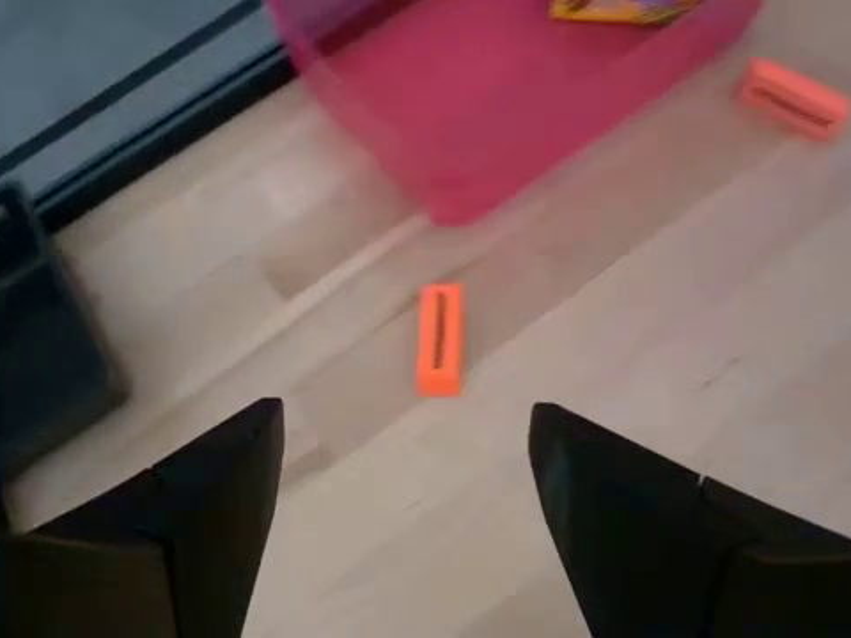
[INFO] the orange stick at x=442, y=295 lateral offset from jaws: Right by 0.04 m
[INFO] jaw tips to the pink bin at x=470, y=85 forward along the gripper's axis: 0.31 m
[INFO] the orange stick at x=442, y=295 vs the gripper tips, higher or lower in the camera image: Higher
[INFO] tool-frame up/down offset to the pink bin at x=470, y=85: Up by 0.07 m
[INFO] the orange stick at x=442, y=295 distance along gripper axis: 0.20 m
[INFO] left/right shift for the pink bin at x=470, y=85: Right by 0.07 m
